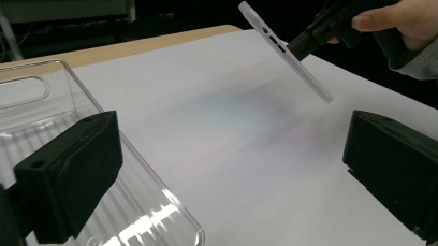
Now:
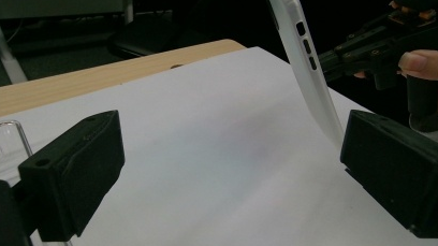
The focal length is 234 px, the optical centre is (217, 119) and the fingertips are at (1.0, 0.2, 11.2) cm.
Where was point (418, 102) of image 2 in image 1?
[389, 48]
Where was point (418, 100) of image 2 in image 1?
[388, 47]
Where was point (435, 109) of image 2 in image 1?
[404, 48]
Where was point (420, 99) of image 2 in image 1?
[389, 45]
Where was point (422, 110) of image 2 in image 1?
[394, 53]
